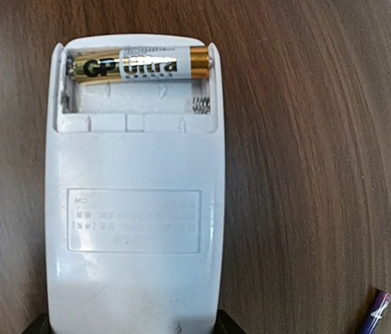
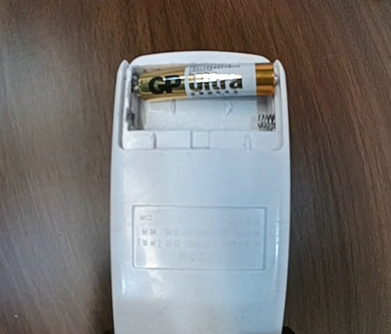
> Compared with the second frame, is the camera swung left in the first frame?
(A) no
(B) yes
(A) no
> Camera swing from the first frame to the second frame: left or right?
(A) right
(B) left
(B) left
